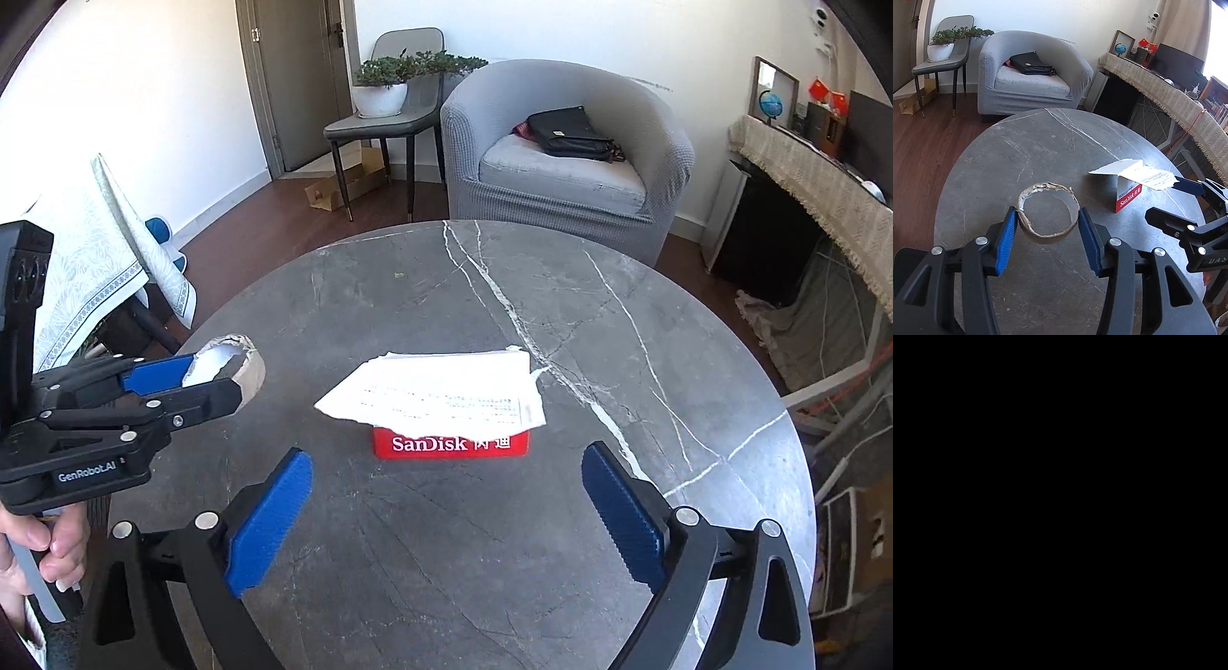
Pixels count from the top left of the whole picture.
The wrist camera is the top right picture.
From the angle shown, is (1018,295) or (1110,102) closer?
(1018,295)

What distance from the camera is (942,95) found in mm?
1120

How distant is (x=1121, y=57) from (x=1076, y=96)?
899mm

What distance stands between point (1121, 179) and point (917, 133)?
1.238m

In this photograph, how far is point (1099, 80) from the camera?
1.335 m

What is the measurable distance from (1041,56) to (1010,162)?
1.271 metres

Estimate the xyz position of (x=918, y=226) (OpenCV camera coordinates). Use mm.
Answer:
(-610, 258, 443)

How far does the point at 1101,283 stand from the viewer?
11.8 cm

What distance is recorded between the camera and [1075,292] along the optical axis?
108 millimetres

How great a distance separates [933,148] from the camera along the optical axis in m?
0.726

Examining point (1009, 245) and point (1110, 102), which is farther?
point (1110, 102)

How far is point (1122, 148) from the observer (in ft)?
0.952

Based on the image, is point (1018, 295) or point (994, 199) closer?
point (1018, 295)

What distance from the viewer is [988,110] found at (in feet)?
2.927

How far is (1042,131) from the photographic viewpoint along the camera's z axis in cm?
24.6

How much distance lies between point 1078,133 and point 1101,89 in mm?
1305

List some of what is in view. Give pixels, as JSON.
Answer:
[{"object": "cardboard ring", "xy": [1049, 210]}]

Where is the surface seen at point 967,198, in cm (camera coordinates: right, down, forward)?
(-9.2, 3.1, 13.6)
